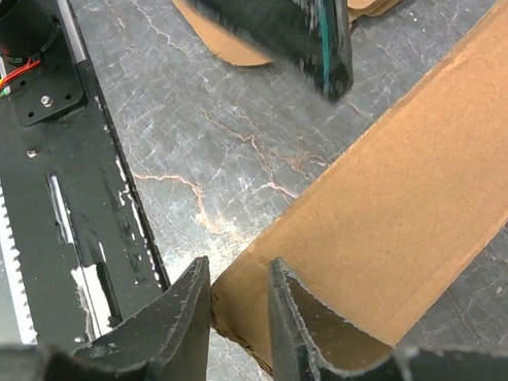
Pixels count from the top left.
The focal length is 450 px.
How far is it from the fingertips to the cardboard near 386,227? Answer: 2.1 in
